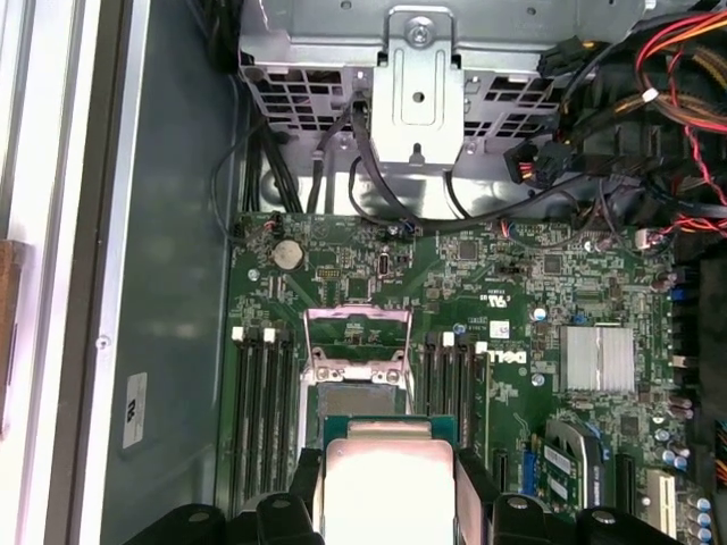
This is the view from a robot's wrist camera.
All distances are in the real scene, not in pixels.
Straight-line distance, pixel [645, 526] to pixel [63, 382]: 17.5 centimetres.
Straight-line distance, pixel [411, 66] to pixel [198, 405]: 22.8 centimetres.
Straight-line distance, pixel [173, 436] to pixel [226, 259]: 12.0 centimetres.
Of pixel [153, 350] and pixel [63, 382], the one nearer the lens is pixel [63, 382].
In camera coordinates, pixel [198, 405] has a depth of 26.7 centimetres.
The camera is separated from pixel [645, 526] by 9.5 centimetres.
